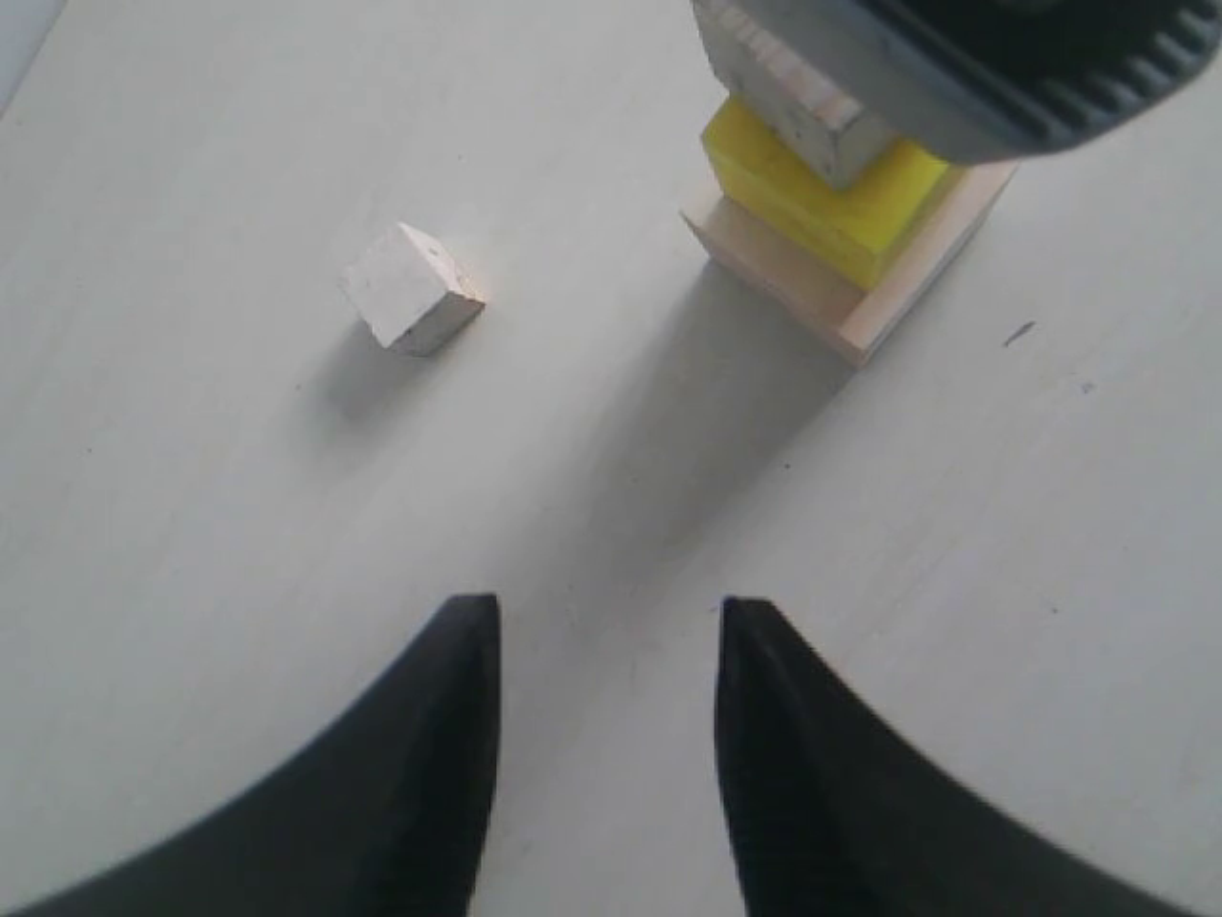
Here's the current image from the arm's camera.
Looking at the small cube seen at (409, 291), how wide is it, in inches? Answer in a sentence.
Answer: The true width of the small cube seen at (409, 291) is 1.9 inches.
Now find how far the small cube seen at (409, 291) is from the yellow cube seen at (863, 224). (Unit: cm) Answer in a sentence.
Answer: The distance separating the yellow cube seen at (863, 224) and the small cube seen at (409, 291) is roughly 20.7 centimeters.
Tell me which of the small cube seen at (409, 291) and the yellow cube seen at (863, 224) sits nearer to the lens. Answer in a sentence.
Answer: Of the small cube seen at (409, 291) and the yellow cube seen at (863, 224), the lower depth value goes to the yellow cube.
